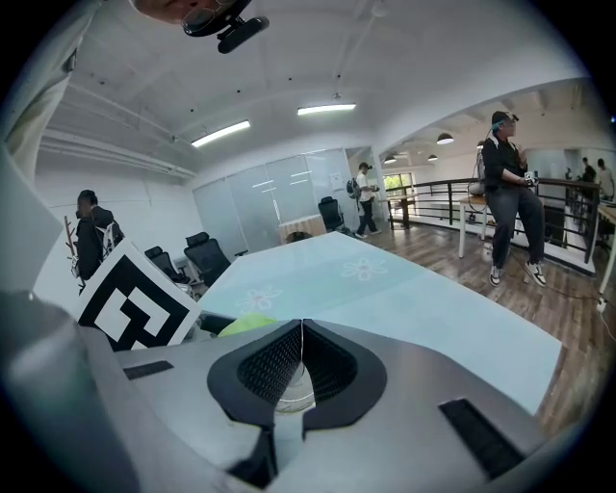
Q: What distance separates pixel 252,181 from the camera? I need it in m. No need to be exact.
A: About 3.15 metres.
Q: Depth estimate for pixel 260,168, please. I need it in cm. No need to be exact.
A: About 310 centimetres.
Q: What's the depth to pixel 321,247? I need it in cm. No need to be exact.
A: About 79 centimetres.
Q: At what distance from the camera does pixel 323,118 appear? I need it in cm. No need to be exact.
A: About 291 centimetres.
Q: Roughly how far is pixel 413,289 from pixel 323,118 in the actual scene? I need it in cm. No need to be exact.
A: About 421 centimetres.
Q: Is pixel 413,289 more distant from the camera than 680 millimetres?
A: No.
